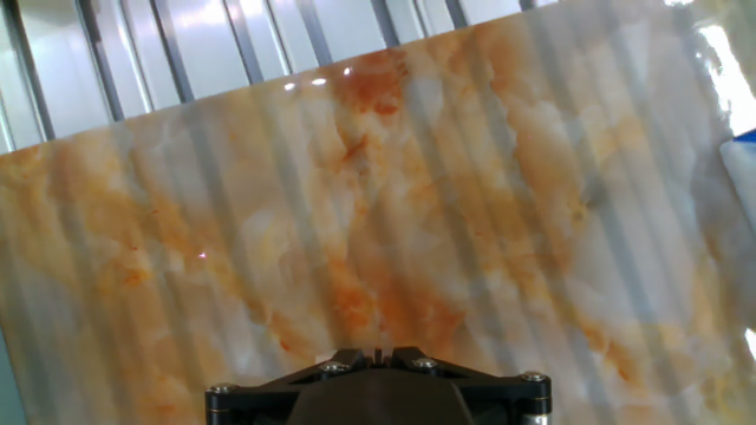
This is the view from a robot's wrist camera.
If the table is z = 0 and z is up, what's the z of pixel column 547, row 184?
approx. 0.000 m
